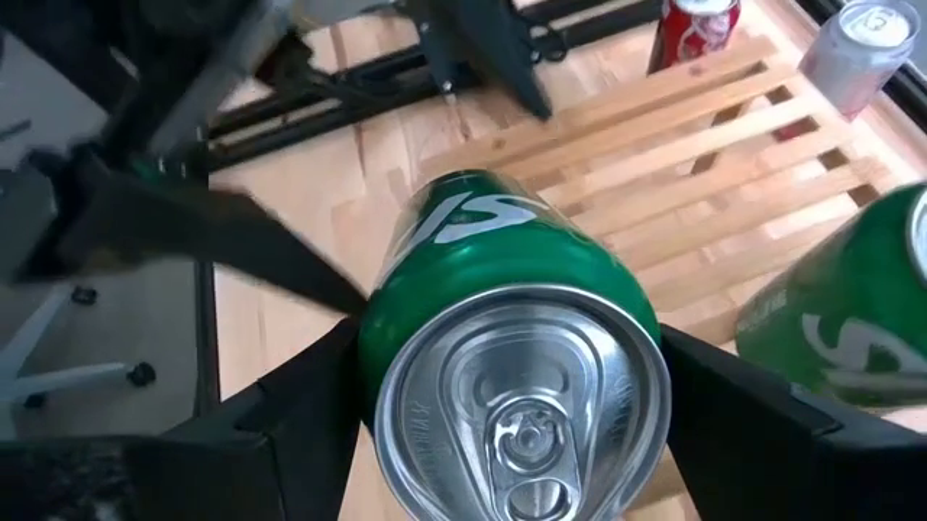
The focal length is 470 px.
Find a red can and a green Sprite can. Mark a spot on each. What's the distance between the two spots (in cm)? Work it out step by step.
Red can: pixel (697, 20), depth ≈ 40.0 cm
Green Sprite can: pixel (516, 377), depth ≈ 8.0 cm
Difference across the image ≈ 29.2 cm
Depth difference = 40.0 - 8.0 = 32.0 cm
Distance = sqrt(difference across the image^2 + depth difference^2) = sqrt(29.2^2 + 32.0^2) = 43.3 cm
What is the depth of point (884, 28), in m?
0.362
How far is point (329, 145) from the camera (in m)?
0.552
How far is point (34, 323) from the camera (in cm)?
144.4
